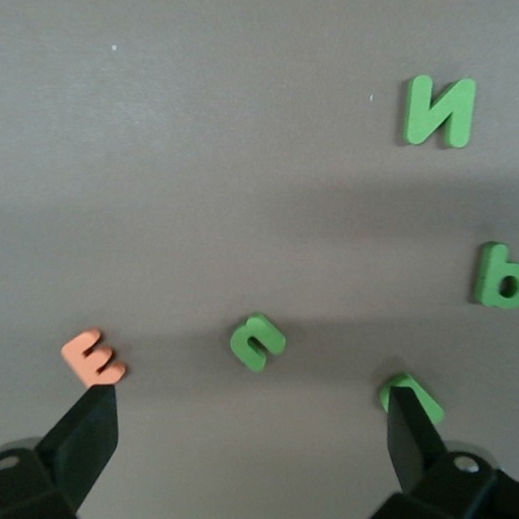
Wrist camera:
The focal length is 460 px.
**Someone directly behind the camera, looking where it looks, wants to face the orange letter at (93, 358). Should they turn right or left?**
left

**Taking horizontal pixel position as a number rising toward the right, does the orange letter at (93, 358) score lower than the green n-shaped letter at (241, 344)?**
yes

